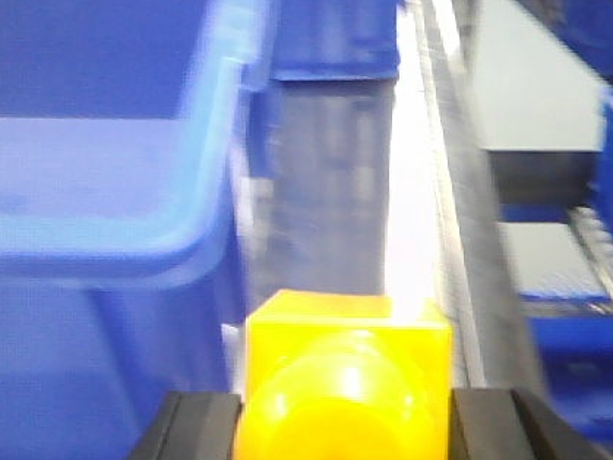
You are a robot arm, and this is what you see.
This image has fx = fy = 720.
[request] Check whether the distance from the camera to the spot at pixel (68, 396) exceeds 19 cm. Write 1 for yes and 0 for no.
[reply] 1
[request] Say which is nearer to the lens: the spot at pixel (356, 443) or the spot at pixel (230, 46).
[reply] The spot at pixel (356, 443) is closer to the camera.
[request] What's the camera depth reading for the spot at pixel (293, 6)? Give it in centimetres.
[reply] 59.4 cm from the camera.
